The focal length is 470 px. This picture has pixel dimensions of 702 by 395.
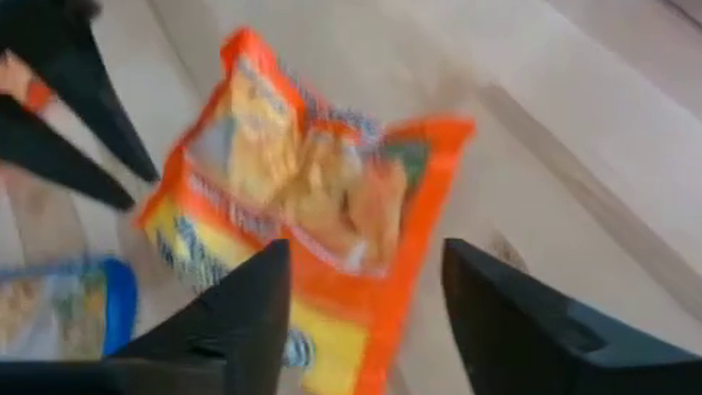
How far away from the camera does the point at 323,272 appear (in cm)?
18.1

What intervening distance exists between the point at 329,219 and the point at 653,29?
0.159 m

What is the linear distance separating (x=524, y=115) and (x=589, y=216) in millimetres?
50

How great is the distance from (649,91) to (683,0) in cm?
4.6

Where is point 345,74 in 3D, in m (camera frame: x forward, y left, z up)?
(0.237, 0.003, 0.062)

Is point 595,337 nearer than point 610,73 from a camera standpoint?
Yes

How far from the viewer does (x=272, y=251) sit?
0.098m

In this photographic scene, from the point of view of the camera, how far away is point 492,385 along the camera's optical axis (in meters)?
0.083

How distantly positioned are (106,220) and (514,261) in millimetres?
206

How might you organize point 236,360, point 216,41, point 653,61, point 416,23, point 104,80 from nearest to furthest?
point 236,360
point 104,80
point 653,61
point 416,23
point 216,41

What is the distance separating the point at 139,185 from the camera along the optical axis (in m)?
0.250

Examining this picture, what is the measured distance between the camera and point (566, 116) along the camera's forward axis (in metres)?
0.200

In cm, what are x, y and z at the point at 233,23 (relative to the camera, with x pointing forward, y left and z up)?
(27.0, 6.8, 10.1)

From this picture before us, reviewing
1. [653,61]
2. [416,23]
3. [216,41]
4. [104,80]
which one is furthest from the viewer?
[216,41]

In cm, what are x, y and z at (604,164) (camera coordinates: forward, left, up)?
(19.0, -10.0, 1.3)

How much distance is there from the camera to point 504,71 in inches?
8.42

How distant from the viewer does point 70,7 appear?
0.160 m

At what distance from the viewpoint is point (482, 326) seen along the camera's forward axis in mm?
85

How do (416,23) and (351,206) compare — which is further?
(416,23)

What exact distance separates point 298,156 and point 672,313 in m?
0.147

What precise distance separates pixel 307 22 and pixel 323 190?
0.386ft

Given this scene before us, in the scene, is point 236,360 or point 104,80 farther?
point 104,80

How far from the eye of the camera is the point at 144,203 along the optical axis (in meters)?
0.244
